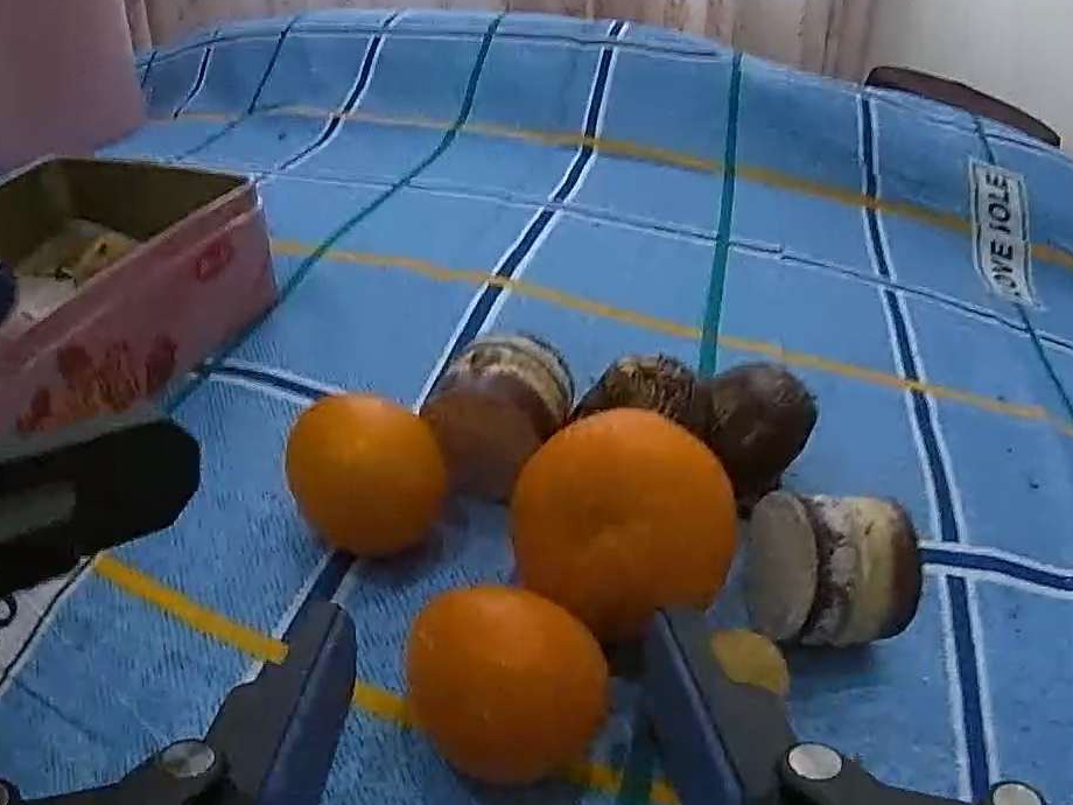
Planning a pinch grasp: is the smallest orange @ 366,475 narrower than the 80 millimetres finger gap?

Yes.

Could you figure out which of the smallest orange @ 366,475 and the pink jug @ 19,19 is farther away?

pink jug

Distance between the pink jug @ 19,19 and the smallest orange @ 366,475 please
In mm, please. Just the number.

446

